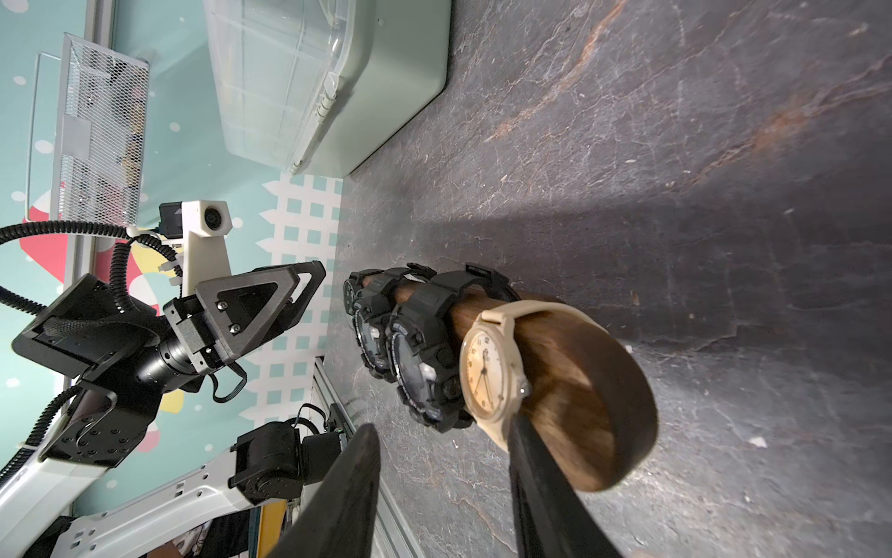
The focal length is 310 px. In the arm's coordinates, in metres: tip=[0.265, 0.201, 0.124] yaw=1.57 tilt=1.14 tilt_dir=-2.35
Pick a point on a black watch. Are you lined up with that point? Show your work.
Black watch: at (373, 301)
Going straight down, the gripper lands at: (485, 440)
Gap right in the image: about -0.092 m
Gap up in the image: about 0.054 m
Image right, in the arm's axes = (cos(yaw), sin(yaw)) = (cos(1.57), sin(1.57)) = (0.001, 1.000)
Image up, in the arm's axes = (-sin(yaw), cos(yaw)) = (-1.000, 0.001)
Move = gap right * image right + gap up * image up = -0.092 * (0.001, 1.000) + 0.054 * (-1.000, 0.001) = (-0.054, -0.092) m
Target = tip + move = (0.265, 0.201) + (-0.054, -0.092) = (0.211, 0.109) m
Distance to move = sqrt((-0.054)^2 + (-0.092)^2) = 0.107 m
Lined up (within 0.02 m)? 0.107 >= 0.02, so no
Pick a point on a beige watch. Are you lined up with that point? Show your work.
Beige watch: at (494, 380)
Going straight down, the gripper lands at: (485, 440)
Gap right in the image: about 0.008 m
Gap up in the image: about 0.019 m
Image right, in the arm's axes = (cos(yaw), sin(yaw)) = (cos(1.57), sin(1.57)) = (0.001, 1.000)
Image up, in the arm's axes = (-sin(yaw), cos(yaw)) = (-1.000, 0.001)
Move = gap right * image right + gap up * image up = 0.008 * (0.001, 1.000) + 0.019 * (-1.000, 0.001) = (-0.019, 0.008) m
Target = tip + move = (0.265, 0.201) + (-0.019, 0.008) = (0.246, 0.209) m
Distance to move = sqrt((-0.019)^2 + 0.008^2) = 0.021 m
Lined up (within 0.02 m)? 0.021 >= 0.02, so no
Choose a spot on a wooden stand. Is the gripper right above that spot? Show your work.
Wooden stand: at (590, 408)
Going straight down, the gripper lands at: (485, 440)
Gap right in the image: about 0.032 m
Gap up in the image: about 0.013 m
Image right, in the arm's axes = (cos(yaw), sin(yaw)) = (cos(1.57), sin(1.57)) = (0.001, 1.000)
Image up, in the arm's axes = (-sin(yaw), cos(yaw)) = (-1.000, 0.001)
Move = gap right * image right + gap up * image up = 0.032 * (0.001, 1.000) + 0.013 * (-1.000, 0.001) = (-0.013, 0.032) m
Target = tip + move = (0.265, 0.201) + (-0.013, 0.032) = (0.252, 0.233) m
Distance to move = sqrt((-0.013)^2 + 0.032^2) = 0.035 m
Lined up (within 0.02 m)? 0.035 >= 0.02, so no
